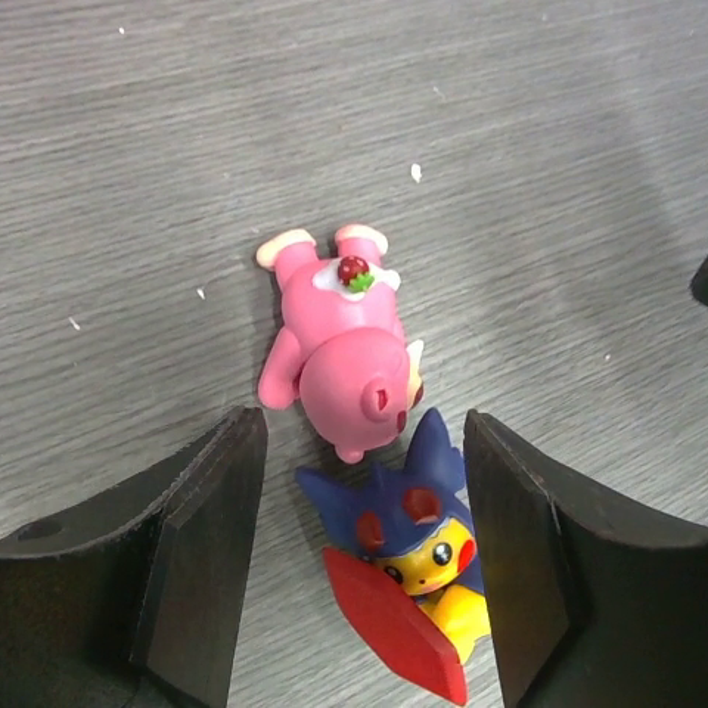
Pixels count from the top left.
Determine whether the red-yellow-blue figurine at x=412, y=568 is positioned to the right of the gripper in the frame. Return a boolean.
True
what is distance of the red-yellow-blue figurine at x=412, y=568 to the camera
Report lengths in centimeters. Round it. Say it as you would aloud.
Fifteen centimetres
